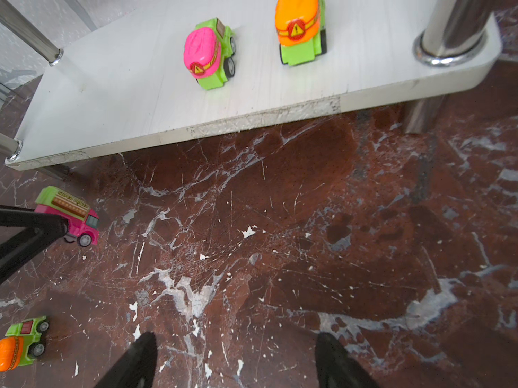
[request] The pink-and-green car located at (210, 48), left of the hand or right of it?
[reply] Left
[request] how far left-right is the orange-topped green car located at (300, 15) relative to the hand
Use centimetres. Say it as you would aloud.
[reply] Right four centimetres
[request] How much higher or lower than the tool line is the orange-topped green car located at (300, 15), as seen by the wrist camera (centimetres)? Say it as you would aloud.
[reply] Up twelve centimetres
